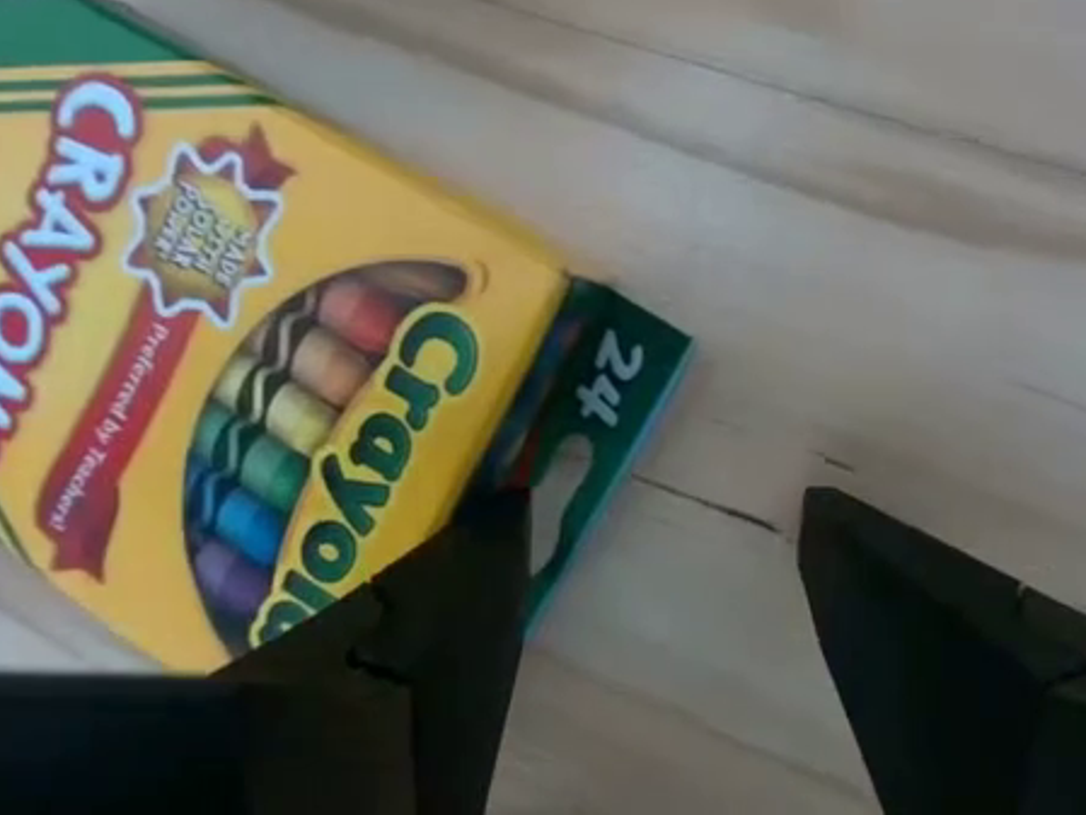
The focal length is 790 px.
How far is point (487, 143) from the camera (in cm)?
11.3
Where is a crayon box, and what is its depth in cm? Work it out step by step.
Pixel: (197, 347)
Edges: (77, 601), (332, 128)
Span in pixels = √((332 - 77)² + (601 - 128)²) = 537 px
Physical span ≈ 6.9 cm
Depth = focal length × physical span / span in pixels = 790 × 6.9 / 537 = 10.2 cm
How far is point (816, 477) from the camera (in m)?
0.107
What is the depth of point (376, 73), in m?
0.116
